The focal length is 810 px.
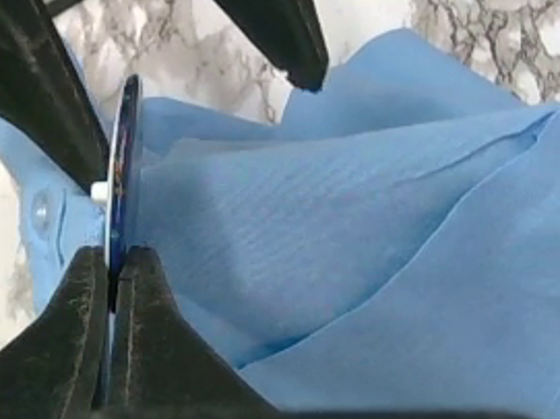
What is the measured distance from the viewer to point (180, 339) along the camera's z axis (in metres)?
0.099

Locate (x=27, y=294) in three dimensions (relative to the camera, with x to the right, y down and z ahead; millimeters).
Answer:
(-147, 50, 461)

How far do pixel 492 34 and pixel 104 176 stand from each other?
303mm

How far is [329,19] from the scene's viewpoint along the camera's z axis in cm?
45.7

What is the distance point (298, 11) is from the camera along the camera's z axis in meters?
0.188

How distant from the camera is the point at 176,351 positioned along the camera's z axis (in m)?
0.095

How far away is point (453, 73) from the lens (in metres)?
0.382

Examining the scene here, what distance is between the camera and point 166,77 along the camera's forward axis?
19.03 inches

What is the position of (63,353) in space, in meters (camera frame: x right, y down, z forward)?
(-0.025, 0.017, 0.093)

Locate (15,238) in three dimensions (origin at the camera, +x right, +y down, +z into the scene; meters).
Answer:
(-0.161, 0.018, 0.479)

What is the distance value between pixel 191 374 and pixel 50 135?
0.094 meters

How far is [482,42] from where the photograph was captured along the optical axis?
0.419 meters

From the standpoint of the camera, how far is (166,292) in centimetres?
11.8

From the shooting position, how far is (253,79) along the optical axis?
0.460m
